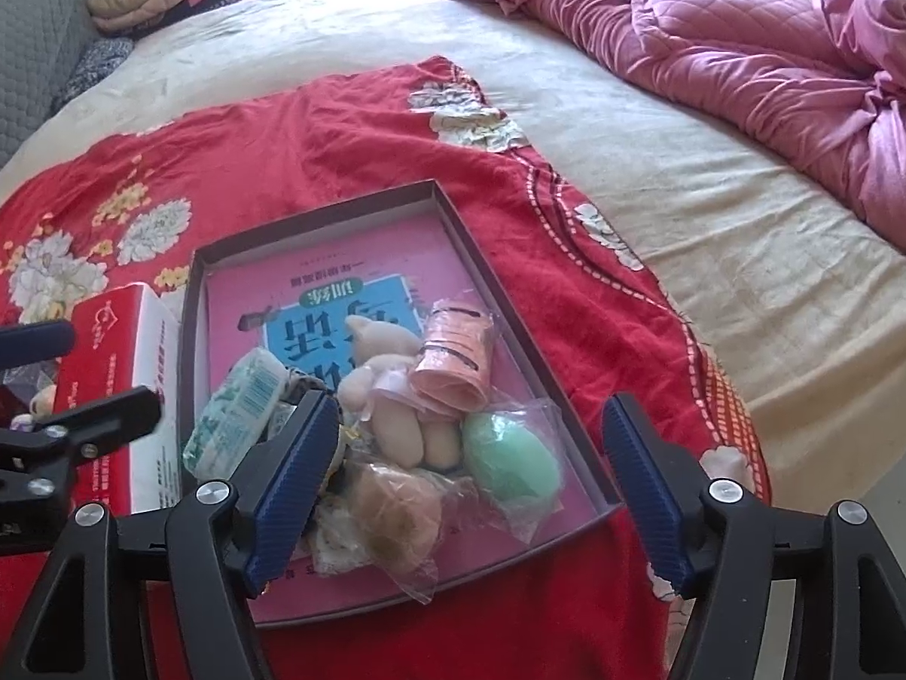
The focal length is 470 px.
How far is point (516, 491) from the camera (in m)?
0.203
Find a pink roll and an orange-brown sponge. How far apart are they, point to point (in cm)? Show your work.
Pink roll: pixel (455, 362), depth ≈ 23.4 cm
Orange-brown sponge: pixel (401, 505), depth ≈ 18.3 cm
Difference in the image plane ≈ 6.0 cm
Depth difference = 23.4 - 18.3 = 5.1 cm
Total distance = √(difference in the image plane² + depth difference²) = √(6.0² + 5.1²) = 7.9 cm
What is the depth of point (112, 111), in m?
0.744
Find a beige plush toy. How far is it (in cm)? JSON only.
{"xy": [385, 384], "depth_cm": 22.2}
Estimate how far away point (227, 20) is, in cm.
119.4
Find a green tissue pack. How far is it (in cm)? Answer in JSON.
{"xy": [235, 416], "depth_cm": 20.2}
